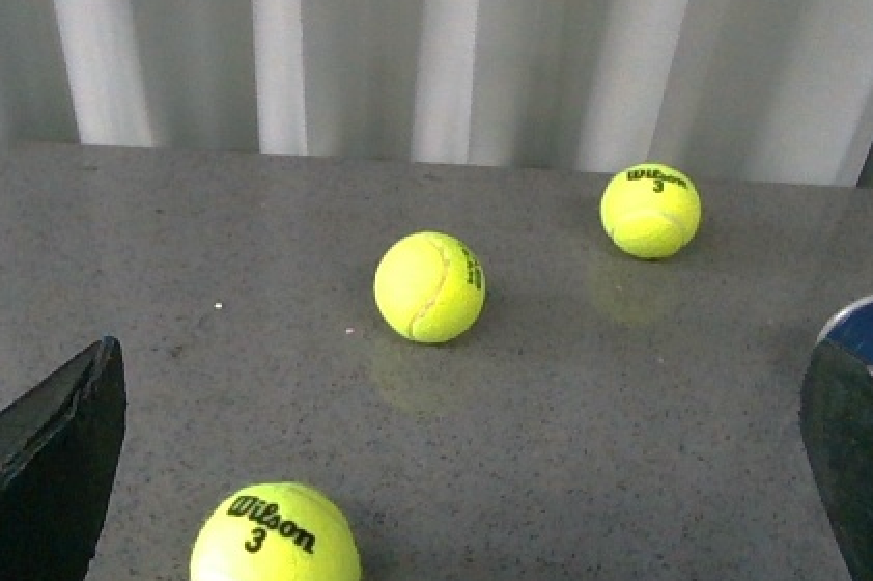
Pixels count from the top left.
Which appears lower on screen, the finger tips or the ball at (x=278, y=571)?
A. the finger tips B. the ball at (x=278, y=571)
B. the ball at (x=278, y=571)

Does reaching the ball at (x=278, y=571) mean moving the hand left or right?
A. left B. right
A. left

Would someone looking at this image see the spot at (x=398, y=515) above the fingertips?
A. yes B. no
B. no

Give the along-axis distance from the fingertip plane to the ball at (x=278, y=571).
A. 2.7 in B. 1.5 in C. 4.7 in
C. 4.7 in

